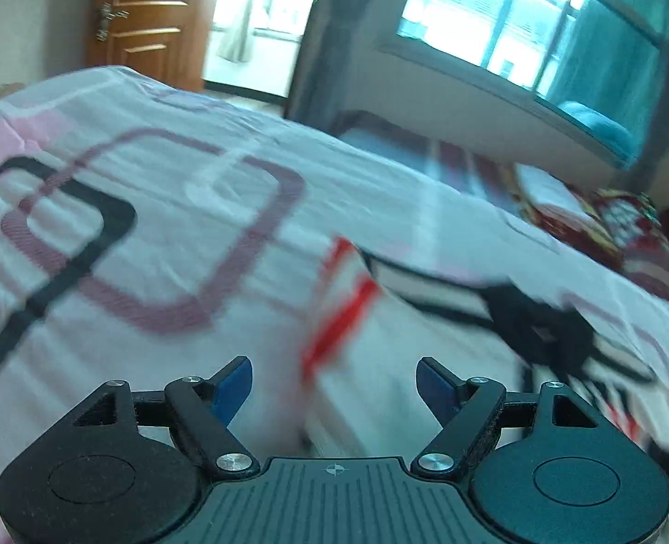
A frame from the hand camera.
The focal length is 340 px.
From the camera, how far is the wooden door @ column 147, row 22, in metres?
1.253 m.

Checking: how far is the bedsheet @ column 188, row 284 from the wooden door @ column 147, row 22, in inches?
75.1 in.

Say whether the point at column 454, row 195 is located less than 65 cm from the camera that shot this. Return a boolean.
True

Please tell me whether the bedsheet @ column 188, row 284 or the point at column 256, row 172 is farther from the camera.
The point at column 256, row 172.

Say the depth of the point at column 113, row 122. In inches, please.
13.2 in.

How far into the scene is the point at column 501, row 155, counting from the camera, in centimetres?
165.8 cm.

